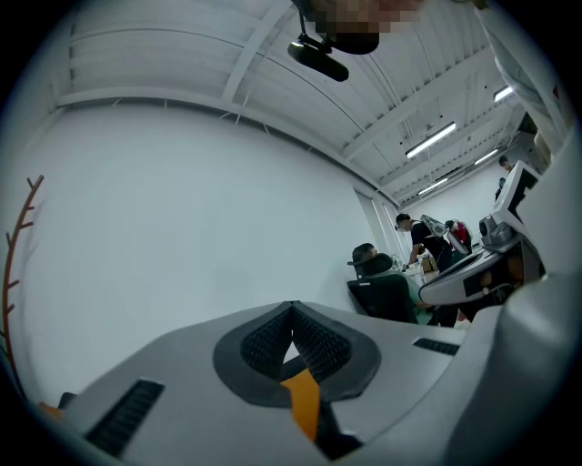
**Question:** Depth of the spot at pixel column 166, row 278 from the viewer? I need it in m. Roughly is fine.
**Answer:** around 0.49 meters

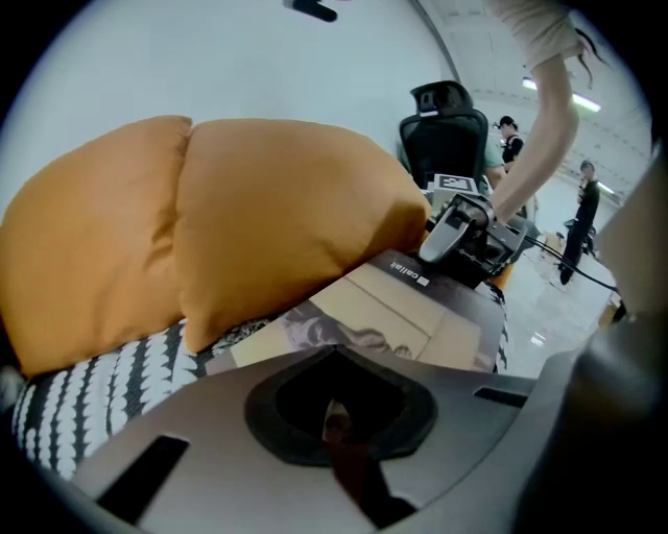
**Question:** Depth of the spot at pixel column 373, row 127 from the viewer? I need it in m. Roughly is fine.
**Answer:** around 0.67 meters

